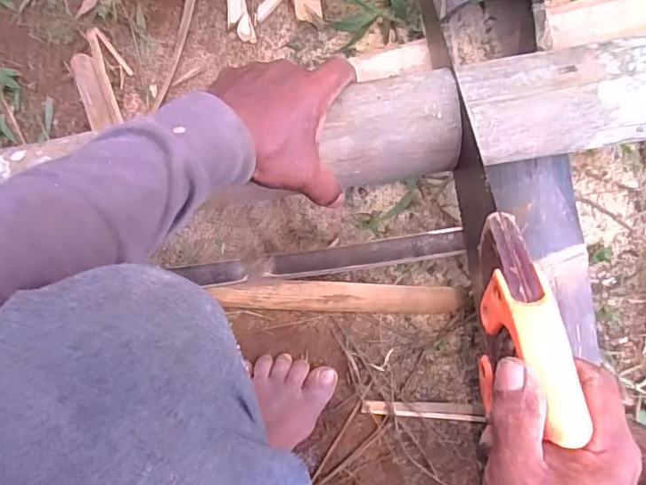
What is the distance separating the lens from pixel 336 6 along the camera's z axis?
25.62 inches

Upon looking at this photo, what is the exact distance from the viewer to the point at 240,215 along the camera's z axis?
613mm

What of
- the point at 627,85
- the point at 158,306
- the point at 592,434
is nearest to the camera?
the point at 158,306

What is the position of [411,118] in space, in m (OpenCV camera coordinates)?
(0.064, -0.091, 0.404)

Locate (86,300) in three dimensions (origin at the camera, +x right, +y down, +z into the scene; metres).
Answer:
(-0.090, 0.022, 0.200)

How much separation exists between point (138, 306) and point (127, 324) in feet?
0.042

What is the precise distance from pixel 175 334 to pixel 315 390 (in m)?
0.395

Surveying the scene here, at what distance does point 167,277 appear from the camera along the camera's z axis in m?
0.234

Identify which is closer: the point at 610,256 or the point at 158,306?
the point at 158,306

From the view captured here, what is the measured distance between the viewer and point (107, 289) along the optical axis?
0.208 meters

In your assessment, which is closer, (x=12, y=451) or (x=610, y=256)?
(x=12, y=451)

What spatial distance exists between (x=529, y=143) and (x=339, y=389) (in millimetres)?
324

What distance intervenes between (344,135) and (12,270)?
0.248 m

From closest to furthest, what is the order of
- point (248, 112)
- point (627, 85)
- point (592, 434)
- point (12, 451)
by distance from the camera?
point (12, 451), point (592, 434), point (248, 112), point (627, 85)

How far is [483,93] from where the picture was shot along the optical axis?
405 mm

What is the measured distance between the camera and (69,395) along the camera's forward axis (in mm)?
171

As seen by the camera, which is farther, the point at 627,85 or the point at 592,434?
the point at 627,85

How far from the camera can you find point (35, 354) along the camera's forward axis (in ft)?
0.586

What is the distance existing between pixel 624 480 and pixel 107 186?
12.22 inches

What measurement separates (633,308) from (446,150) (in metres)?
0.354

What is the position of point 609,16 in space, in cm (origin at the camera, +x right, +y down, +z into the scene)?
(30.6, -24.1, 60.1)

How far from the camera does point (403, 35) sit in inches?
25.40

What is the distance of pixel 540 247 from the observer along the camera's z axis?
0.481 metres
